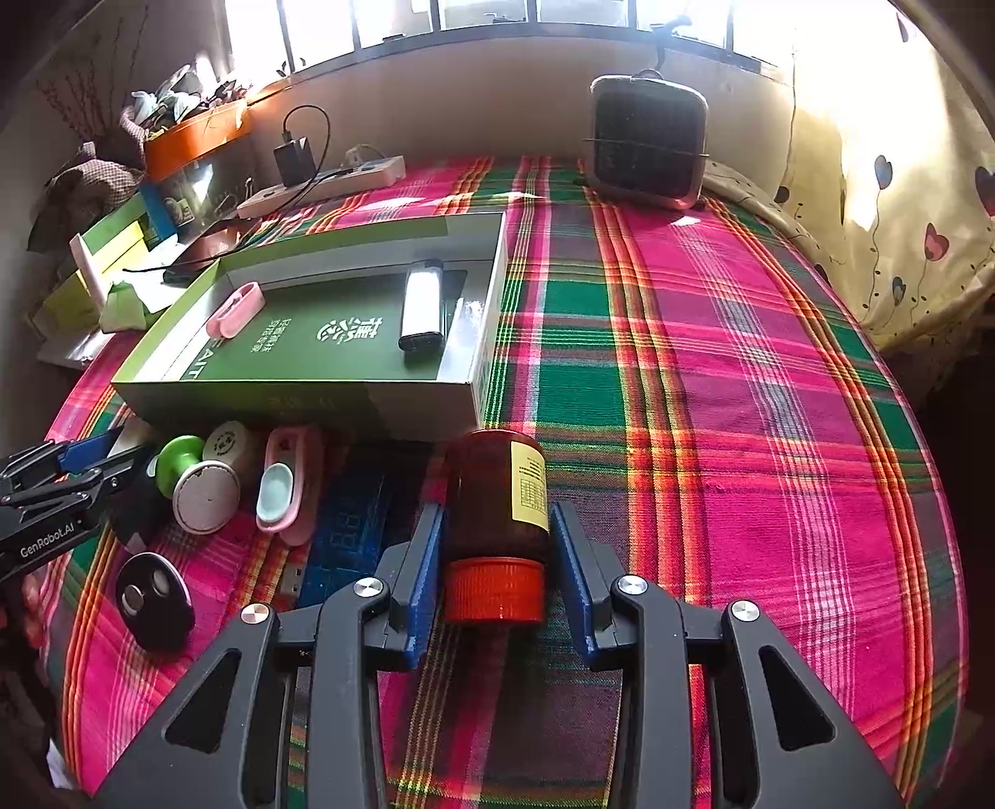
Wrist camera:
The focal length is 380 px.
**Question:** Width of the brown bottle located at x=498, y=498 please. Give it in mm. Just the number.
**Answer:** 30

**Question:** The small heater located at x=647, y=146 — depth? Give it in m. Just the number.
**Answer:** 0.26

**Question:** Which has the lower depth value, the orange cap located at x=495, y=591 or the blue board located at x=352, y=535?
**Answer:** orange cap

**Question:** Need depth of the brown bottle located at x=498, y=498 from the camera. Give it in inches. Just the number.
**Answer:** 4

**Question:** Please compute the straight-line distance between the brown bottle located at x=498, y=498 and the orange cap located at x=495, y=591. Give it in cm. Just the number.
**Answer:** 3

